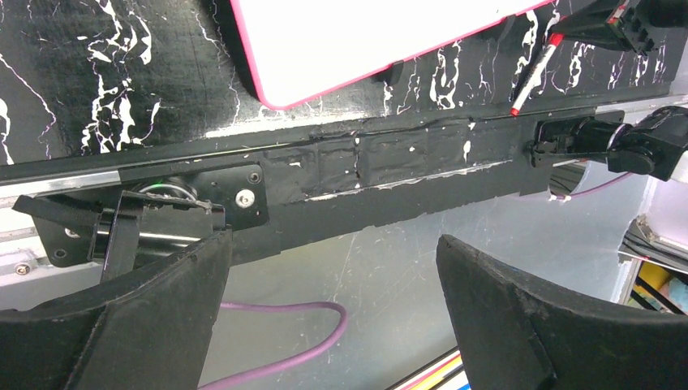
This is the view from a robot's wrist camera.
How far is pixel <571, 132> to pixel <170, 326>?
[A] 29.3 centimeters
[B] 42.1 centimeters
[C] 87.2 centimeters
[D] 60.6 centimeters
D
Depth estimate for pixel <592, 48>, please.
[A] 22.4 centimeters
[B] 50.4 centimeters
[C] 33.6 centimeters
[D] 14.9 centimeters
B
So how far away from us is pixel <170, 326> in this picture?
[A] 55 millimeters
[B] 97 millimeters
B
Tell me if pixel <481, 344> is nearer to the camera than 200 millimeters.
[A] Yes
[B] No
A
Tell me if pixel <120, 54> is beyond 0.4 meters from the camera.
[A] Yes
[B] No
B
